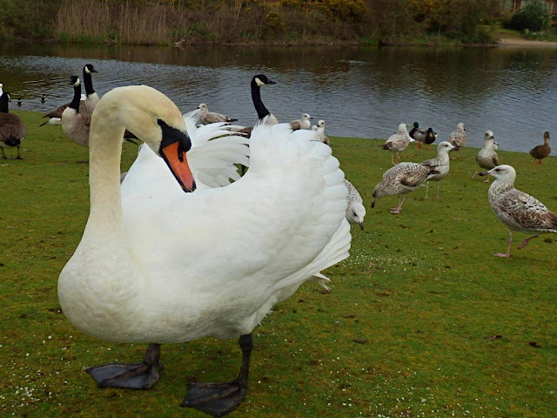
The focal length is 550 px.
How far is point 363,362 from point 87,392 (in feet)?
6.86

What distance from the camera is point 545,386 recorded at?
4281mm

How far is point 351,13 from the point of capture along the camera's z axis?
5991cm

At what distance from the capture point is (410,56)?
49781 millimetres

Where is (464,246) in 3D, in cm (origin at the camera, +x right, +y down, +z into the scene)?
(264, 52, 786)

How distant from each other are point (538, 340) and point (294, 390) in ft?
7.97

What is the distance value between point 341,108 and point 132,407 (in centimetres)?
2413

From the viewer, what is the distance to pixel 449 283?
637 centimetres

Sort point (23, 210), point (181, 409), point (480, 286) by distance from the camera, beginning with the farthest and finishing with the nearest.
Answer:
point (23, 210) > point (480, 286) > point (181, 409)

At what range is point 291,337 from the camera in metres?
4.77

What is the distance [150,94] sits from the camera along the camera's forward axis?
10.2 ft

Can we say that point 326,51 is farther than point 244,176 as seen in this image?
Yes

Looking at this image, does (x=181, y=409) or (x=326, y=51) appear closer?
(x=181, y=409)

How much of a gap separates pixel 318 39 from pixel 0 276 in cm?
5313

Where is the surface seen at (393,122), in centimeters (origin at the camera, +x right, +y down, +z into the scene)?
(511, -384, 2455)

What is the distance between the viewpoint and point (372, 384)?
4141 mm

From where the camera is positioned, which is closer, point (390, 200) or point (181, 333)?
point (181, 333)

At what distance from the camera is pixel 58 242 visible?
261 inches

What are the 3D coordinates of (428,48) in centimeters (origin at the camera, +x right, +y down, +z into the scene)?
(1550, -1658, 5722)

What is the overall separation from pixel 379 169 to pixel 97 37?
36000mm

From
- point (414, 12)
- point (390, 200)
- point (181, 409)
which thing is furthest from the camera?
point (414, 12)

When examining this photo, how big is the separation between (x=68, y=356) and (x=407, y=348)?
9.00ft

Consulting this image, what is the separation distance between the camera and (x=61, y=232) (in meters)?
7.00
